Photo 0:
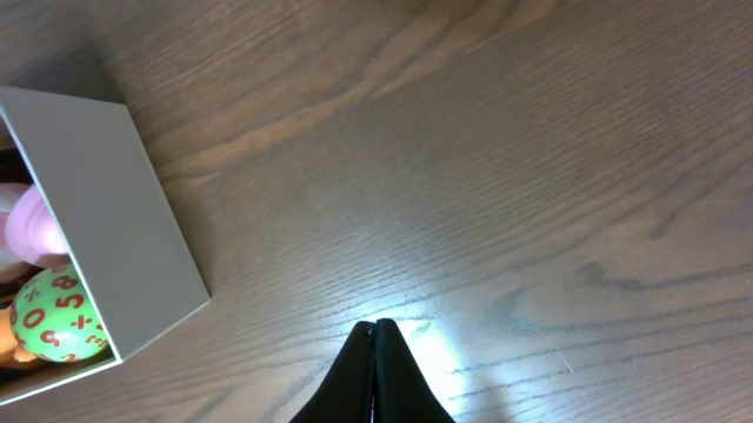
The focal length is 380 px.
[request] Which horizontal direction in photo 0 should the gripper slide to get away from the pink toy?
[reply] right
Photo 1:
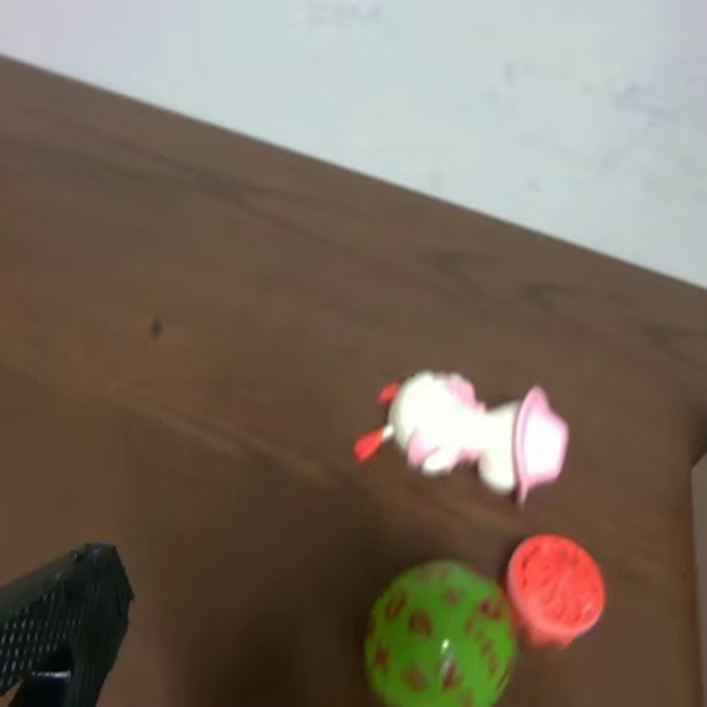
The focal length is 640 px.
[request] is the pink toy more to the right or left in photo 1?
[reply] right
